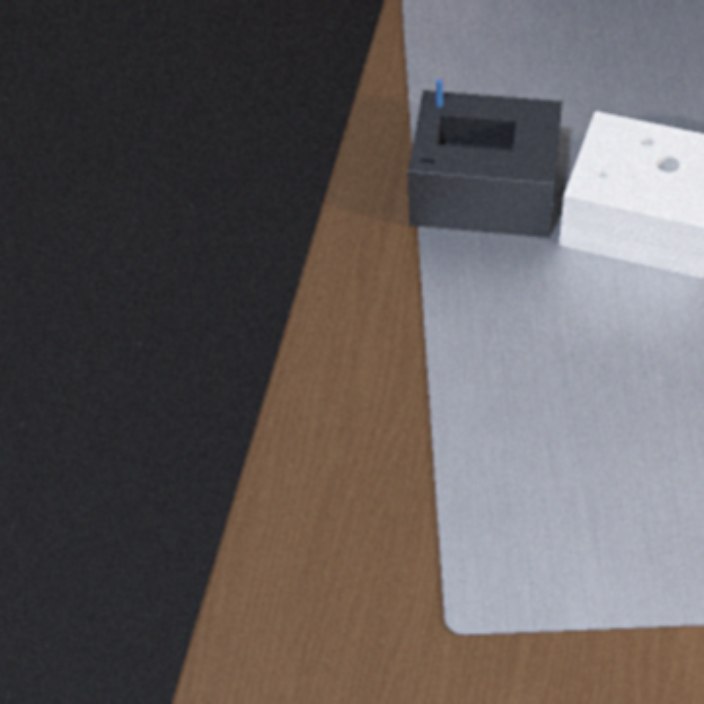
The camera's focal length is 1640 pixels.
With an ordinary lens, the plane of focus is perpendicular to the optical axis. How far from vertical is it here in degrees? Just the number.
51

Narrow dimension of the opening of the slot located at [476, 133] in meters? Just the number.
0.03

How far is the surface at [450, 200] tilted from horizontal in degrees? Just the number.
90

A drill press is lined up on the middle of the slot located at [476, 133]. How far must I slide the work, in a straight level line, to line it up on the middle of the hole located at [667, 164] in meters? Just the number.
0.13

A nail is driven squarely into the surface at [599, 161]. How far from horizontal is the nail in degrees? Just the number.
90

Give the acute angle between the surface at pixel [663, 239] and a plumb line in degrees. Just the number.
0

